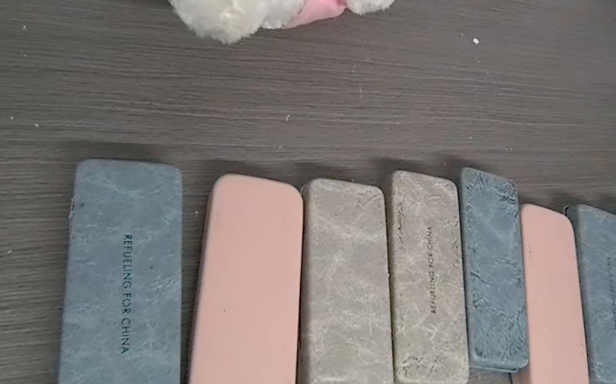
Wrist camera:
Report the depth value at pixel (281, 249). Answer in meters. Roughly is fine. About 0.37 meters.
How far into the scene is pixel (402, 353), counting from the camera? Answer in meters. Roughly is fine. About 0.37 meters.
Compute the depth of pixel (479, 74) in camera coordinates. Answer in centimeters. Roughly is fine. About 55 centimeters.
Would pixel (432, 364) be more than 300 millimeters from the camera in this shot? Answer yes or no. Yes.
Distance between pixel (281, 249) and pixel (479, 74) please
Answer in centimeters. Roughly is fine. About 32 centimeters.
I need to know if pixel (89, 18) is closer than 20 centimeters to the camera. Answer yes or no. No.
